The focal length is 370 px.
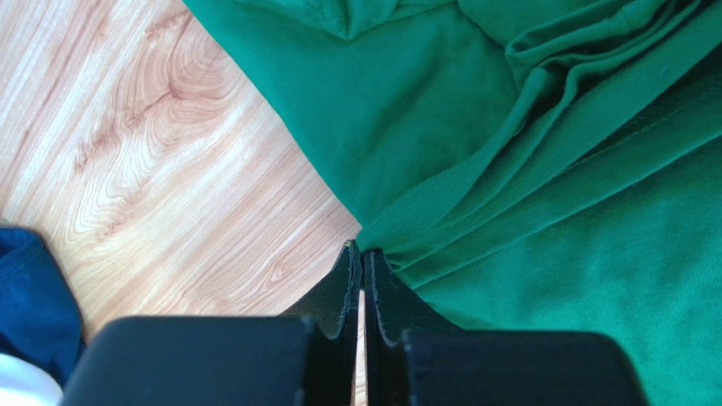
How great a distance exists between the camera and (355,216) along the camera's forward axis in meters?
0.177

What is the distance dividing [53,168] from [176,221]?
9.0 cm

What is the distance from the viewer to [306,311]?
0.264 ft

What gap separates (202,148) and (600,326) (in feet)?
0.677

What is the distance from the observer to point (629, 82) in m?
0.126

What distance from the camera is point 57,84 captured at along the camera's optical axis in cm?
20.6

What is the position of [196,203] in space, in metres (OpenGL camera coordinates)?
(-0.095, 0.002, -0.204)

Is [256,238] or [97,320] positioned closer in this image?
[256,238]

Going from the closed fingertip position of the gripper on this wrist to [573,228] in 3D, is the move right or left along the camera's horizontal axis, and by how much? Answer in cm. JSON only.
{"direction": "right", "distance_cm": 8.3}

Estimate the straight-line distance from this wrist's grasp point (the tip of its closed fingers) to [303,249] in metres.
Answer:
0.057

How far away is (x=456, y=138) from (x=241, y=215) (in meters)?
0.119

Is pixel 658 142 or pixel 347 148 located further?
pixel 347 148

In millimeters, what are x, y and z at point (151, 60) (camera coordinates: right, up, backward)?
(-111, 76, -188)

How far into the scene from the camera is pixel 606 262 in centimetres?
14.2

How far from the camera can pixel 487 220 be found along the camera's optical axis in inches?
5.76

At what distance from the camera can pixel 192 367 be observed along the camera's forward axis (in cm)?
3.1

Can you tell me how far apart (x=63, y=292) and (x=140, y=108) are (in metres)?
0.142

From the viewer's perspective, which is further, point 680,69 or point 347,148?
point 347,148

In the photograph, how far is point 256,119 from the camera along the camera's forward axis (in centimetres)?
18.2

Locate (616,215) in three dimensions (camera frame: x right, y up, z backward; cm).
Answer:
(9.7, -0.3, -14.0)

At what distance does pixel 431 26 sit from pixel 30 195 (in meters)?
0.267

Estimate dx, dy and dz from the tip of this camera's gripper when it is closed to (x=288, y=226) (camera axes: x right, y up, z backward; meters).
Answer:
(-0.040, 0.008, -0.045)

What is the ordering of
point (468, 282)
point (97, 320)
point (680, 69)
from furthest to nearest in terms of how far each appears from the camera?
point (97, 320)
point (468, 282)
point (680, 69)

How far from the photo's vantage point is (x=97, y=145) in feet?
0.691

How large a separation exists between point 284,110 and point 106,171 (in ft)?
0.406

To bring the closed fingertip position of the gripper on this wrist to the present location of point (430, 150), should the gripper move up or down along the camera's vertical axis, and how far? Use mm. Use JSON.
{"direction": "up", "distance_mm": 44}

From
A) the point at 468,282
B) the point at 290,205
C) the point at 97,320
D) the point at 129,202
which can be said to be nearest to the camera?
the point at 468,282
